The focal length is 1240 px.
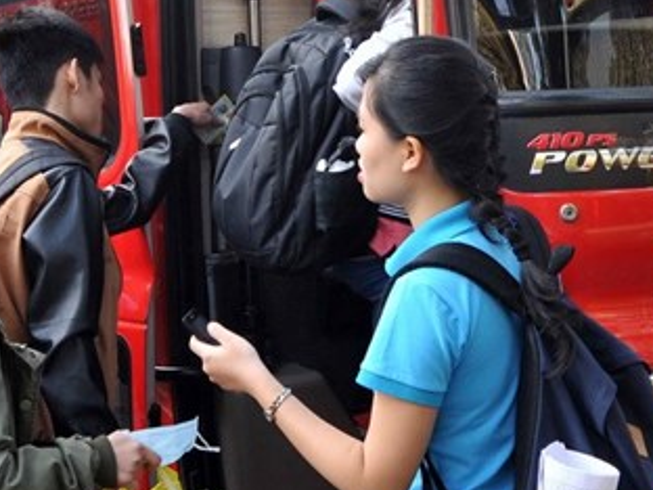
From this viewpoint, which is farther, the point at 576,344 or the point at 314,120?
the point at 314,120

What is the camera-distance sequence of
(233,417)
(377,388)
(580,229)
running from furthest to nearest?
(233,417), (580,229), (377,388)

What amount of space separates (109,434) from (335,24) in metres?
1.05

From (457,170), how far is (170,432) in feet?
2.85

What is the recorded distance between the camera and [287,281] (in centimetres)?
317

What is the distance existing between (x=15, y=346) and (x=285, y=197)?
689 millimetres

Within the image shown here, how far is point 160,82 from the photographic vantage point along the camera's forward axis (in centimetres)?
320

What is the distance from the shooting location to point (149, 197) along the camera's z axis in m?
2.95

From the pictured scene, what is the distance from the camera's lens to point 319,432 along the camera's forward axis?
1959mm

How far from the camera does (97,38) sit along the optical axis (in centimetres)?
333

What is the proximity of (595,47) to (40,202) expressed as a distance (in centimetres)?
122

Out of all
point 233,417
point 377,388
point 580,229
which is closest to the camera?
point 377,388

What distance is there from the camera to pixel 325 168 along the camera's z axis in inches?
109

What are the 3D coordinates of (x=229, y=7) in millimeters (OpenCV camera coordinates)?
(-266, -654, 3428)

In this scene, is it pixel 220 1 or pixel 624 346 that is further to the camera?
pixel 220 1

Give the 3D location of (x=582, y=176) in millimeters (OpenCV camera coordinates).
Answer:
(506, -134, 2412)

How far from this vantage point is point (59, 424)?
2667mm

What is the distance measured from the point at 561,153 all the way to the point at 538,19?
12.5 inches

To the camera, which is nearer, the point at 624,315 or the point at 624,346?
the point at 624,346

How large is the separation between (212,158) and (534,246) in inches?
51.5

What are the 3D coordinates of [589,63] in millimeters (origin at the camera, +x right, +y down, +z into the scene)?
(544, -375, 2526)

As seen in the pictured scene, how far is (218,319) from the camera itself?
3123mm

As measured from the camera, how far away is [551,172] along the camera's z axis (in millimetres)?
2400
